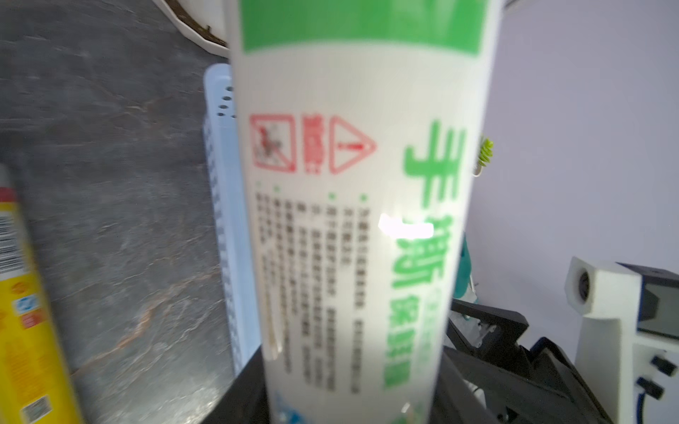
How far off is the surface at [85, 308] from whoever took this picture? ~0.190 metres.
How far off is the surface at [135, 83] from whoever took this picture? ~0.227 metres.
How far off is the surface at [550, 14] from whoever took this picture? ~0.464 metres.
